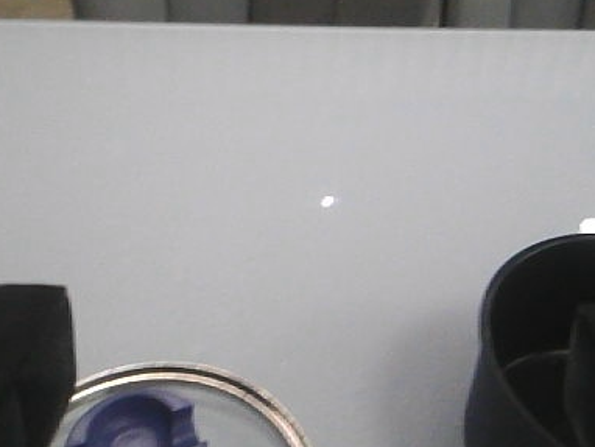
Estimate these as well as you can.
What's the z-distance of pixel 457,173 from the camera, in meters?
About 0.625 meters.
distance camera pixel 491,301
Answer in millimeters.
About 375 millimeters.
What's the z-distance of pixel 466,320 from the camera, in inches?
About 19.1 inches.
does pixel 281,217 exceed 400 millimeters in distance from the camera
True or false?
True.
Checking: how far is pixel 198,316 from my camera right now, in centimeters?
About 48.6 centimeters.
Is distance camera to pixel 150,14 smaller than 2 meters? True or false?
True.
